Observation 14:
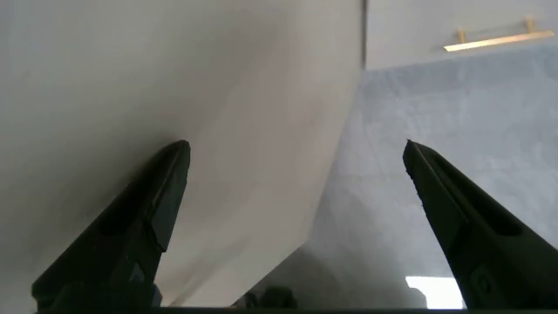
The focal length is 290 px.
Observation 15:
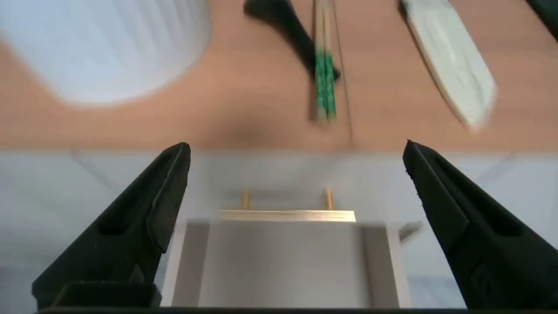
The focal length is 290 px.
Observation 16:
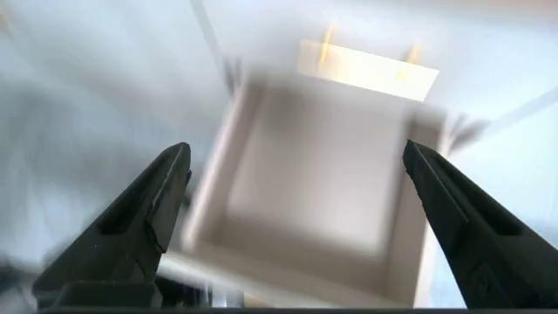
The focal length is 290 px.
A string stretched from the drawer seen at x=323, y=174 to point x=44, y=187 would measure 39 inches.
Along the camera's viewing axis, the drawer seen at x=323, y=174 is 21 inches out.
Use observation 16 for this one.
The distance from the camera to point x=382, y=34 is 10 inches.
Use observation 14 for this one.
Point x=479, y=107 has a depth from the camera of 24 inches.
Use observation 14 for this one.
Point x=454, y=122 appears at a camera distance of 25 inches.
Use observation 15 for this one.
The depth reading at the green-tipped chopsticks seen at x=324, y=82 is 8 inches.
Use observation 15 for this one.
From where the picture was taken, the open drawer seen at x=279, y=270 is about 20 inches away.
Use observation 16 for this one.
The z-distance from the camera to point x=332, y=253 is 20 inches.
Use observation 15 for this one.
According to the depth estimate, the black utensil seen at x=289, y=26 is 9 inches from the camera.
